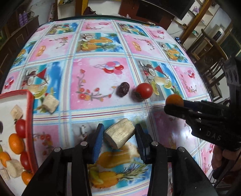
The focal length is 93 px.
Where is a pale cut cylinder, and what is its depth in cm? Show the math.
Position in the image: (120, 136)
Edge pixels: (111, 125), (127, 141)
Span in pixels = √((127 - 111)² + (141 - 125)²) = 23 px
True span ≈ 2.7 cm
Depth = focal length · true span / span in pixels = 93 · 2.7 / 23 = 10.9 cm
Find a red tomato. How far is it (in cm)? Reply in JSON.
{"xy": [143, 90], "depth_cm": 15.4}
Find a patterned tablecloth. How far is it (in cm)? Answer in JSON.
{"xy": [90, 45], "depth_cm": 20.5}
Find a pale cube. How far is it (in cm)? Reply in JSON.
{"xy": [50, 102], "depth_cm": 11.1}
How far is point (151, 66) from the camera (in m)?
0.222
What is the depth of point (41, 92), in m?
0.131
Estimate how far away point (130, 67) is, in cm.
19.9
